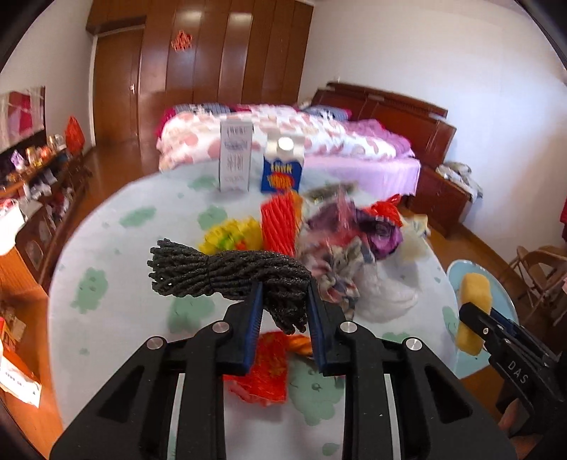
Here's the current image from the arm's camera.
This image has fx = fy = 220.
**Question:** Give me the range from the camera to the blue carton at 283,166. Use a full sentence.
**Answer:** Looking through the camera, the blue carton at 283,166 is about 37.8 centimeters away.

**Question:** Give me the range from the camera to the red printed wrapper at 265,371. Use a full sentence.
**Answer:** Looking through the camera, the red printed wrapper at 265,371 is about 12.3 centimeters away.

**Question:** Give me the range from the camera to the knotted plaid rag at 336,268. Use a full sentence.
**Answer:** Looking through the camera, the knotted plaid rag at 336,268 is about 19.7 centimeters away.

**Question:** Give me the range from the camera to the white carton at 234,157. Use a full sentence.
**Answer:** Looking through the camera, the white carton at 234,157 is about 35.6 centimeters away.

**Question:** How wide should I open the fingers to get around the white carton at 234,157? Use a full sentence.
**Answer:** A gripper closing on the white carton at 234,157 needs an opening of about 5.4 centimeters.

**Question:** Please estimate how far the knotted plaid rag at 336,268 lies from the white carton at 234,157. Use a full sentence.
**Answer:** Going straight from the knotted plaid rag at 336,268 to the white carton at 234,157 covers 26.3 centimeters.

